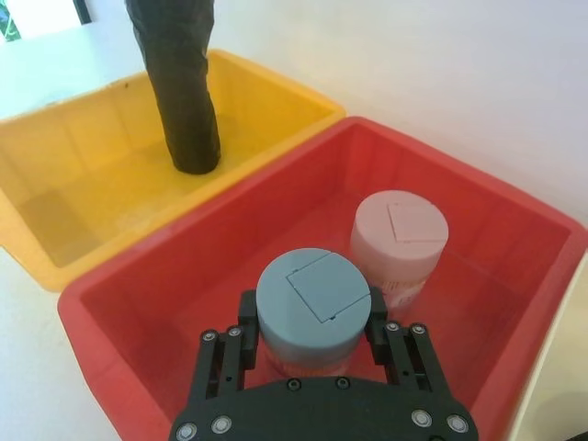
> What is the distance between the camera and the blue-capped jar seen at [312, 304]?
around 6.1 in
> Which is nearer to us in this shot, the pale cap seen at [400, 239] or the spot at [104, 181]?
the pale cap seen at [400, 239]
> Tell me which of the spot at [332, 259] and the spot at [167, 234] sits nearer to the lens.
the spot at [332, 259]
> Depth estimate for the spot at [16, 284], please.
around 9.9 in
